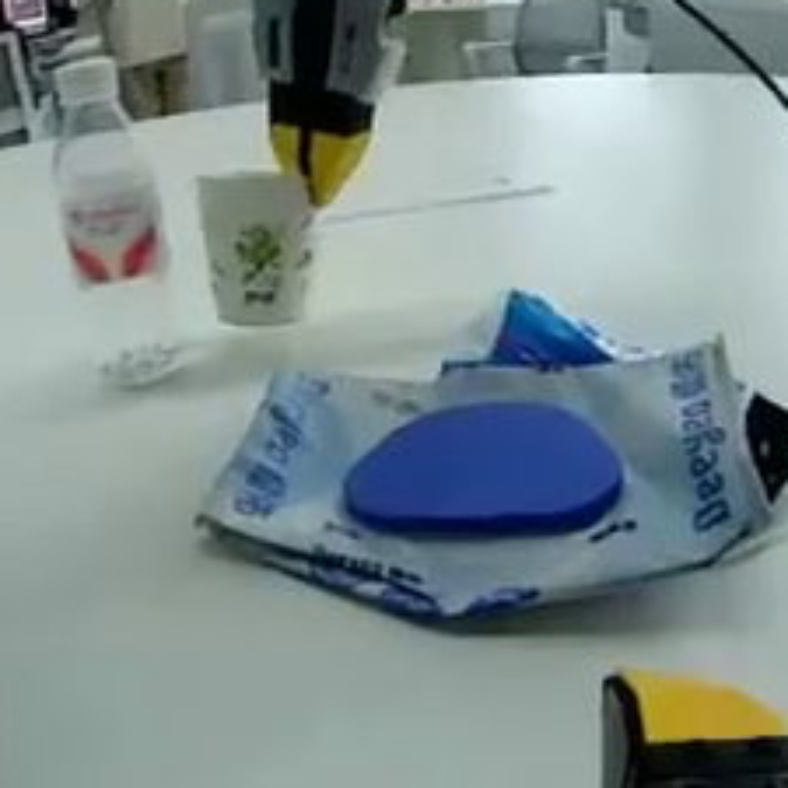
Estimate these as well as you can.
[request] Pick the larger one by real-world size: the large packet or the cup.
[reply] the large packet
[request] Would a person carrying the bottle over to the large packet have to move it toward the right or the left side of the photo?
[reply] right
[request] To reach the bottle in this image, which way should the large packet go vertically?
[reply] up
[request] Relative to the bottle, tell me if the cup is right or left in the image.
[reply] right
[request] To land on the cup, should the large packet move up or down on screen?
[reply] up
